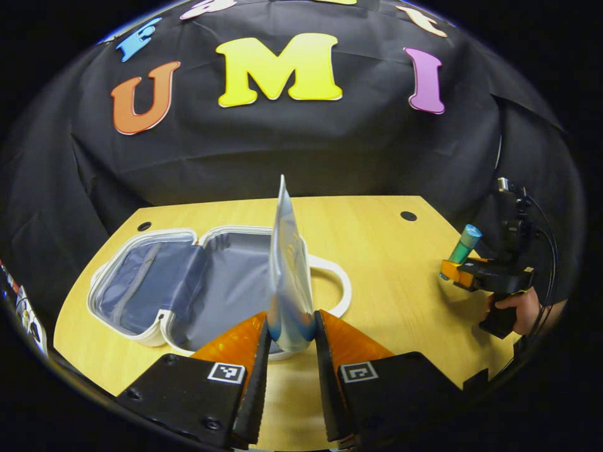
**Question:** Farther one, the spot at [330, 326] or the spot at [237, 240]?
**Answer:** the spot at [237, 240]

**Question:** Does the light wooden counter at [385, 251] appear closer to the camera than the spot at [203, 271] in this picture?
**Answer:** no

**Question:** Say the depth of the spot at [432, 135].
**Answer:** about 50.8 centimeters

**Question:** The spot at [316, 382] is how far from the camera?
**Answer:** about 18.7 centimeters

